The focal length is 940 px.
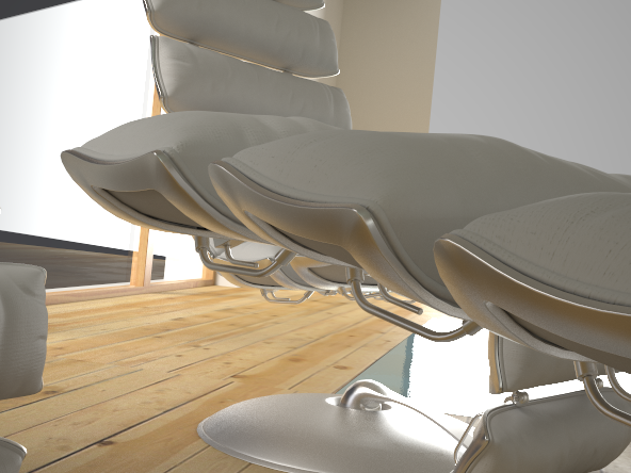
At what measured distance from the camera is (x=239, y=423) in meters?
1.55

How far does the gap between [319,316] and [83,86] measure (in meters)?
1.33

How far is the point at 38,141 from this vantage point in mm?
3215

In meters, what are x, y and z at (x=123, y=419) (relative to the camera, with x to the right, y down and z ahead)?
(-0.33, 0.32, 1.64)

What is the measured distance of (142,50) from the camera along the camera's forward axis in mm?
3988

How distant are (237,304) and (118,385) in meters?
2.19

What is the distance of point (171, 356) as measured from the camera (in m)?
2.42

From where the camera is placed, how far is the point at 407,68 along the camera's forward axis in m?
7.10

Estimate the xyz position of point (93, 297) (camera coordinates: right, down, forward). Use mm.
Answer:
(-878, 242, 3710)

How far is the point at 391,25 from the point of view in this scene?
7128 mm

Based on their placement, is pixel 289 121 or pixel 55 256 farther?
pixel 55 256

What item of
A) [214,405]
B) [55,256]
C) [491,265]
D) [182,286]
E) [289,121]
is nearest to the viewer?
[491,265]

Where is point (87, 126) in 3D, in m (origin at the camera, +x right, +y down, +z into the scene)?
(-0.87, -0.42, 3.56)

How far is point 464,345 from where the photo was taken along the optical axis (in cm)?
337

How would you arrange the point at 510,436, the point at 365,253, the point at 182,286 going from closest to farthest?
the point at 365,253
the point at 510,436
the point at 182,286

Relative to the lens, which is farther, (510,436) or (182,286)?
(182,286)

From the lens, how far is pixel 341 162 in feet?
1.45

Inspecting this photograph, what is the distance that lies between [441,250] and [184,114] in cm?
26

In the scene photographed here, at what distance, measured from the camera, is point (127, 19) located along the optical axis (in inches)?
150

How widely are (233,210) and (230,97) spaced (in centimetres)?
121

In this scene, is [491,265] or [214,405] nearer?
[491,265]

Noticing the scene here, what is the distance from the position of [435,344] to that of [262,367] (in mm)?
1065

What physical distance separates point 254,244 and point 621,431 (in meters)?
0.65
